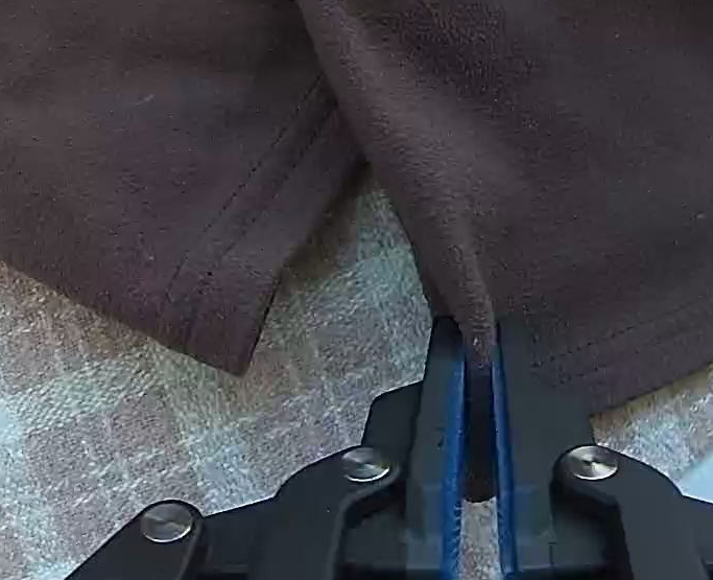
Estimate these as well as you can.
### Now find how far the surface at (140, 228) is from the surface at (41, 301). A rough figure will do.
Approximately 3 centimeters

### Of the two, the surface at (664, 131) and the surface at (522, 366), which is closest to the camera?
The surface at (522, 366)

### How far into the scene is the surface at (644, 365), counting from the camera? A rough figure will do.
Approximately 14 centimeters

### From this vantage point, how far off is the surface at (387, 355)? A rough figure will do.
Approximately 14 centimeters

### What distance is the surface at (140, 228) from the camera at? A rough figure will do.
Approximately 13 centimeters

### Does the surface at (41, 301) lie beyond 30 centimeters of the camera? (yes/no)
No

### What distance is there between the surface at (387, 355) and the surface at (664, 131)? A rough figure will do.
Approximately 8 centimeters

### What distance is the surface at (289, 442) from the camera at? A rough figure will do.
Approximately 14 centimeters

